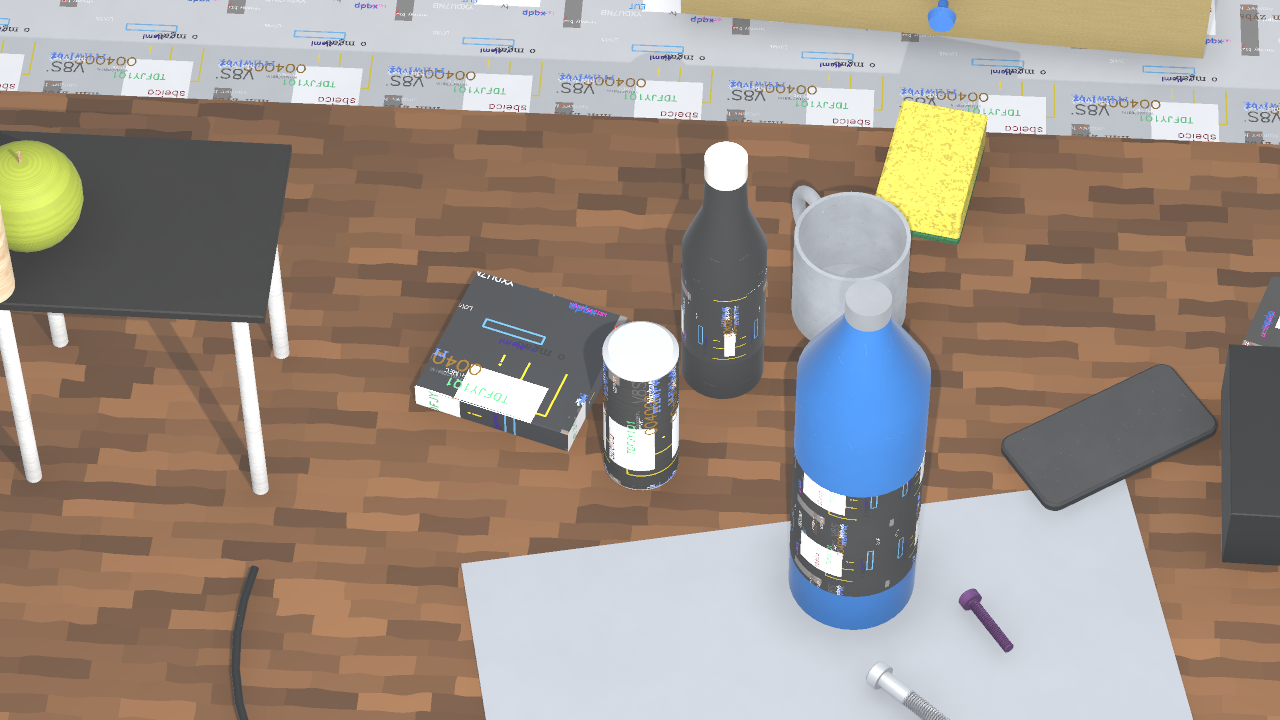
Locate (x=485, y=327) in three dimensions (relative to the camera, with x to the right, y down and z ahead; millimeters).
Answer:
(-112, -24, 3048)

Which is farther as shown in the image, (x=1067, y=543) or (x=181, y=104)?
(x=181, y=104)

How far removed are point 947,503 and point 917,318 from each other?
0.170 metres

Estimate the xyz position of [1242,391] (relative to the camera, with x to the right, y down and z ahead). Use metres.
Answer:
(0.425, 0.022, 2.962)

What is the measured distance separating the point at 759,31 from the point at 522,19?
0.233 metres

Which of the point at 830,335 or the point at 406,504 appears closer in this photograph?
the point at 830,335

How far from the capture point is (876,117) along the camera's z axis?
4.041 meters

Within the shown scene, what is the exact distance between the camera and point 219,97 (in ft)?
13.319

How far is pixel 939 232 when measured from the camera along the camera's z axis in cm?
311.4

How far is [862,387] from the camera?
271.2 cm

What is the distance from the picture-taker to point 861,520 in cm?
280.4

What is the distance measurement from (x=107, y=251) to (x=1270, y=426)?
0.817m

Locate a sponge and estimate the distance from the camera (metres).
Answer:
[933, 168], 3.117 metres

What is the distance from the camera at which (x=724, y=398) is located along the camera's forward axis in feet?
9.951

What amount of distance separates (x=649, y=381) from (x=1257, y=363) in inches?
17.40

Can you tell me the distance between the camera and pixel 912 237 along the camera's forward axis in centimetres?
312.6

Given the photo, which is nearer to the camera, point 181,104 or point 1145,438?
point 1145,438

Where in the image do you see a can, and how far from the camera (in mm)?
(641,405), 2901 mm

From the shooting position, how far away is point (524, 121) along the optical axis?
3199 mm
